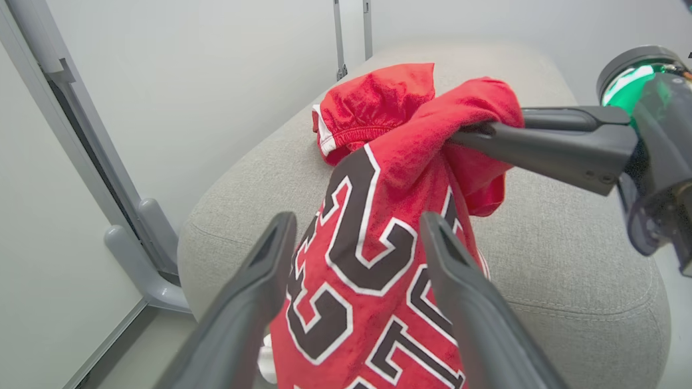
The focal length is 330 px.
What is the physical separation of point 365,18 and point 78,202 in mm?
1176

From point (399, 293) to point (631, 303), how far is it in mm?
244

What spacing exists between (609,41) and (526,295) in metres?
1.182

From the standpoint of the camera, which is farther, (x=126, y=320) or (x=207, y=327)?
(x=126, y=320)

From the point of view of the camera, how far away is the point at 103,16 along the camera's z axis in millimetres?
513

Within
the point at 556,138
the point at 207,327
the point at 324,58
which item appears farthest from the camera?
the point at 324,58

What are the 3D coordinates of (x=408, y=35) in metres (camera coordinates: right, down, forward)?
(0.244, -0.623, 1.259)

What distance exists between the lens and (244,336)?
0.070 meters

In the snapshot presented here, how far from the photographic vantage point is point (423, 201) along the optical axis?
14.1cm

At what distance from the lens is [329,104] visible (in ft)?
1.261

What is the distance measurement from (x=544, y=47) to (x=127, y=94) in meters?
1.218

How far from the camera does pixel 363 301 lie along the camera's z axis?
0.135 m

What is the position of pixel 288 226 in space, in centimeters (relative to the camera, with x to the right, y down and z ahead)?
(-1.7, 1.0, 10.0)

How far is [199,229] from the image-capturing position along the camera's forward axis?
1.317 ft

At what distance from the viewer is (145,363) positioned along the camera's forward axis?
0.617m

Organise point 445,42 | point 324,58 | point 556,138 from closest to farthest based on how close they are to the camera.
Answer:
1. point 556,138
2. point 445,42
3. point 324,58

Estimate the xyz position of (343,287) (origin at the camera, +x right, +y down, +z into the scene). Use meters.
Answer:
(-0.001, 0.039, 0.136)

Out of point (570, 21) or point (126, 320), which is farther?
point (570, 21)

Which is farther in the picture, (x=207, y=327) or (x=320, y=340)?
(x=320, y=340)

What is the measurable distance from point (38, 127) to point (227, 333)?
562 mm

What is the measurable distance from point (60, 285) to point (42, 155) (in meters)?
0.195

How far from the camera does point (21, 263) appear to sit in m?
0.446

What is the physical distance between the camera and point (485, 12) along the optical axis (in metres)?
1.092
